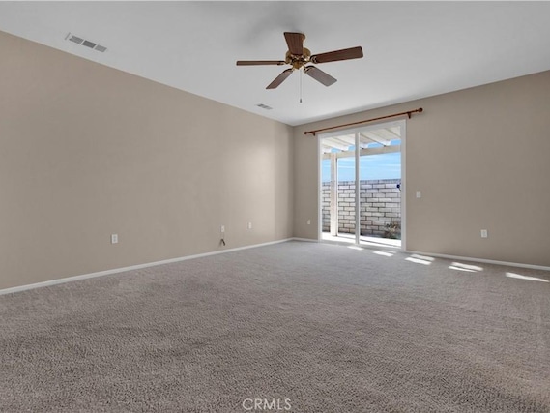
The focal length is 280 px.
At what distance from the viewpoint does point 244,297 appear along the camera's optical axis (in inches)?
110

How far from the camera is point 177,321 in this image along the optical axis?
223cm

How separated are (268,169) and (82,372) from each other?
16.6 ft

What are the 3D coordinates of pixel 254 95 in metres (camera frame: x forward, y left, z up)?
(4.76, 0.36, 1.88)

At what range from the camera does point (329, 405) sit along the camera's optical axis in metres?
1.34

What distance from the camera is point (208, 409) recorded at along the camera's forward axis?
4.23 feet

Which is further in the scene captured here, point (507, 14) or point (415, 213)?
point (415, 213)

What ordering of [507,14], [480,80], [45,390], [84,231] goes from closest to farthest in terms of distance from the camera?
[45,390] < [507,14] < [84,231] < [480,80]

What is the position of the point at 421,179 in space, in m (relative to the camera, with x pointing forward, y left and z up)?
(5.04, -2.55, 0.47)

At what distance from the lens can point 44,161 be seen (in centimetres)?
306

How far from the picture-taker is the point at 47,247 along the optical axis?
3.09m

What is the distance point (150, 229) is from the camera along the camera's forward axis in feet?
13.4

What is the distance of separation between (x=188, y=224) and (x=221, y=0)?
3.15 metres

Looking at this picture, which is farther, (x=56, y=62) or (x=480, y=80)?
(x=480, y=80)

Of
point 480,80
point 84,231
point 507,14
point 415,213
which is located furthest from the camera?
point 415,213

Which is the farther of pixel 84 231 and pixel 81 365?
pixel 84 231

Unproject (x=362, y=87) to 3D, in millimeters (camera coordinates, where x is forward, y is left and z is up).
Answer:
(4470, -1361, 1857)

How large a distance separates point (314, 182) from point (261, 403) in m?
5.49

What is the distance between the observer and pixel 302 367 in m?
1.65

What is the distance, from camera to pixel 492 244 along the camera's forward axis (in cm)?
443

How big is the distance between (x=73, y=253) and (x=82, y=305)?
1046mm

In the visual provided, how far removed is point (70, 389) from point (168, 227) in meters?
3.04

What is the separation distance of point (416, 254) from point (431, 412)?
4076mm
